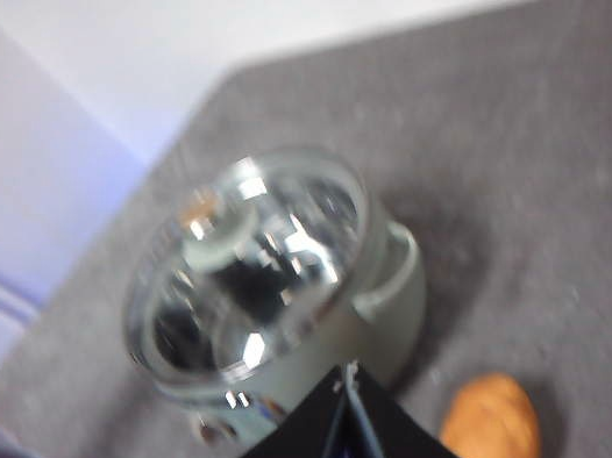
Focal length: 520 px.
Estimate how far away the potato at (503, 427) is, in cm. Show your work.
True span ≈ 6.6 cm
Endpoints: (440, 427), (540, 427)
Apparent span = 540 - 440 = 100 px
Distance from the camera = focal length × true span / apparent span = 520 × 6.6 / 100 = 34.3 cm
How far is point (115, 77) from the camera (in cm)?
125.3
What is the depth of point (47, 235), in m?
1.30
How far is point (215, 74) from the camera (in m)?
1.11
